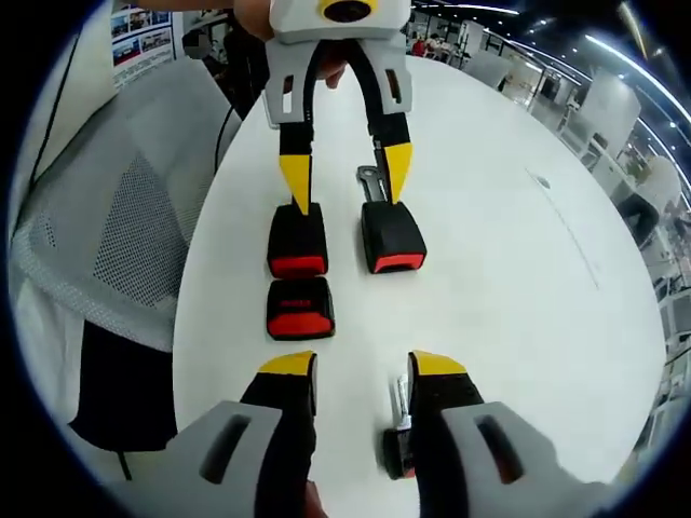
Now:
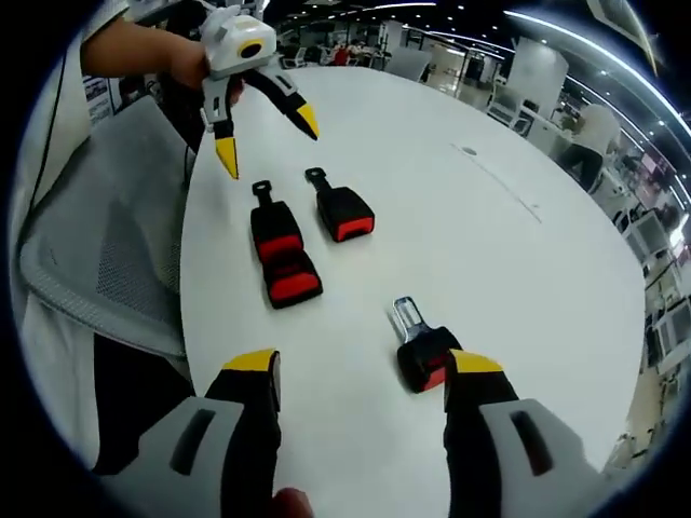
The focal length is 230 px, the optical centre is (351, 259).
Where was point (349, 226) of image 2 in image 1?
[392, 259]
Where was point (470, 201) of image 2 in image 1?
[535, 247]
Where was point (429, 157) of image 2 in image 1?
[501, 180]
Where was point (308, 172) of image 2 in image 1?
[361, 169]
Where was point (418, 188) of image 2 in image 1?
[483, 218]
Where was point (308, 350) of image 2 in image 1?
hidden
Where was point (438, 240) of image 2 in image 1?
[491, 294]
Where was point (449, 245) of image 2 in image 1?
[501, 303]
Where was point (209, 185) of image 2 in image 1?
[246, 162]
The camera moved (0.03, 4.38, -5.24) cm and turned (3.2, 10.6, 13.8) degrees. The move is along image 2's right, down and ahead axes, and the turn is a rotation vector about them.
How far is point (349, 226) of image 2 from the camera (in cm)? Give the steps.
Same point in image 1: (392, 259)
Lens distortion: small
Corrected for the turn = (392, 259) rotated by (-3.2, -10.6, -13.8) degrees = (350, 267)
Parallax in y = 267 - 226 = 41 px
Pixels from centre = 267 - 259 = 8 px
Depth = (focal length * move down - pixels from centre * move ahead) / parallax = (230 * 4.38 - 8 * (-5.24)) / 41 = (1007.4 - (-41.92)) / 41 = 1049.32 / 41 = 25.6 cm
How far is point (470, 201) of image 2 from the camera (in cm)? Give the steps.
Same point in image 1: (535, 247)
Lens distortion: too large to triangulate
Depth by eye: about 36.3 cm
